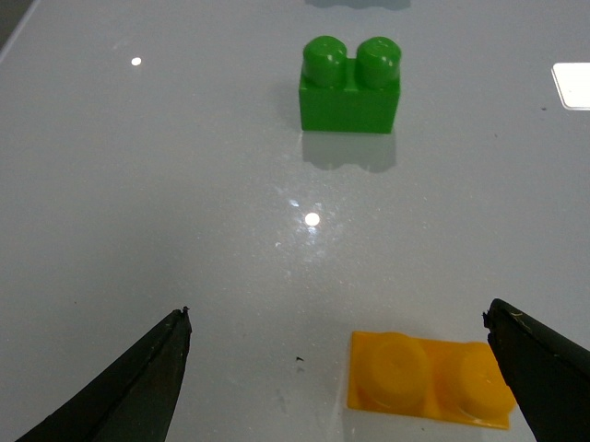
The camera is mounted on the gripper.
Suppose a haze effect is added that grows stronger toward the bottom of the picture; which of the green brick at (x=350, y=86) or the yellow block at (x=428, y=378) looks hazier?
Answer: The yellow block
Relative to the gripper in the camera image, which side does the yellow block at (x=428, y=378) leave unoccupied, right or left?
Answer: Left
